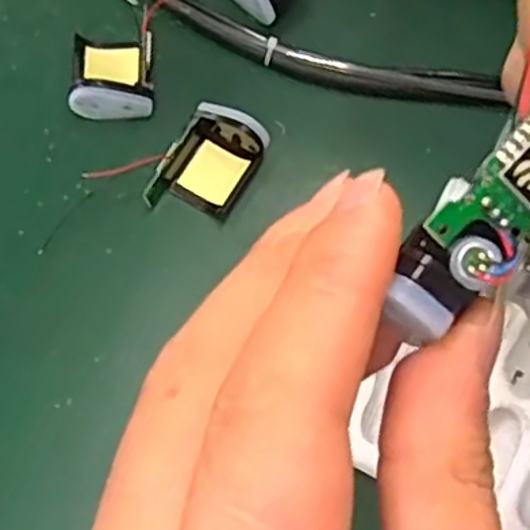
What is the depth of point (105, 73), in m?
0.348
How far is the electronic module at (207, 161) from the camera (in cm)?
34.8
